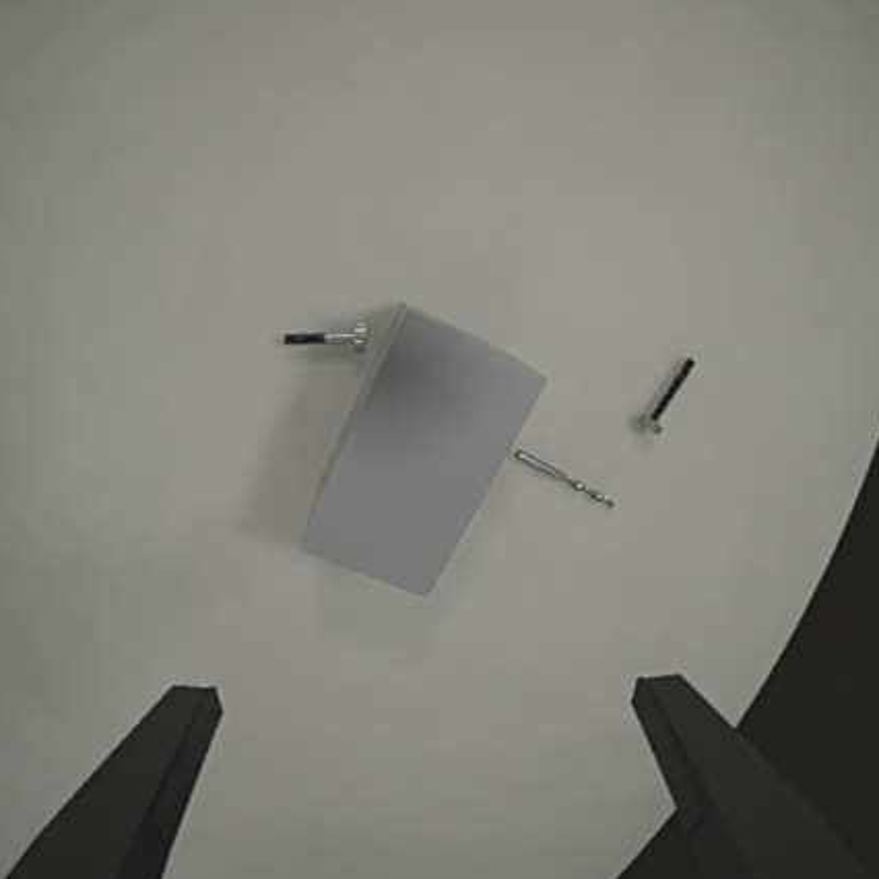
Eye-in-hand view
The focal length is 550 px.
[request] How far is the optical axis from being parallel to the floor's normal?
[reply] roughly 18°
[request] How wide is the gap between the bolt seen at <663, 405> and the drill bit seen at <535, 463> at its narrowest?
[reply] roughly 3.7cm
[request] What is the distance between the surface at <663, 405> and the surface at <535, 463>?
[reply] roughly 6.4cm
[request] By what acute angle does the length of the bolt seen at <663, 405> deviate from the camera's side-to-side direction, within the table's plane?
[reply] roughly 58°
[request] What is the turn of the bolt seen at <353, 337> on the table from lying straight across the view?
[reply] roughly 1°
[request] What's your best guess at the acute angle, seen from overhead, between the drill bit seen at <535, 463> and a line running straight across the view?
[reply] roughly 29°
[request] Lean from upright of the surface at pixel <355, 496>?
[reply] roughly 90°
